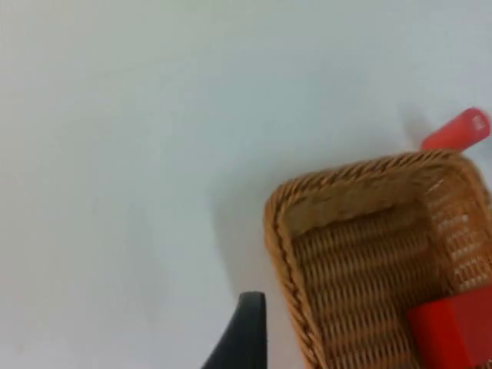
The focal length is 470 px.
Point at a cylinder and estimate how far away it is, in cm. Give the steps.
Position in the image: (455, 133)
Edge pixels: (447, 122), (465, 149)
Apparent size = sqrt((465 - 447)^2 + (149 - 122)^2) = 32 px
Physical size: about 3.1 cm
Depth = focal length * physical size / apparent size = 470 * 3.1 / 32 = 45.5 cm
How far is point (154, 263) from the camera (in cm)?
36.9
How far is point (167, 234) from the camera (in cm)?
37.8
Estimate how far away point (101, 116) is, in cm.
39.7
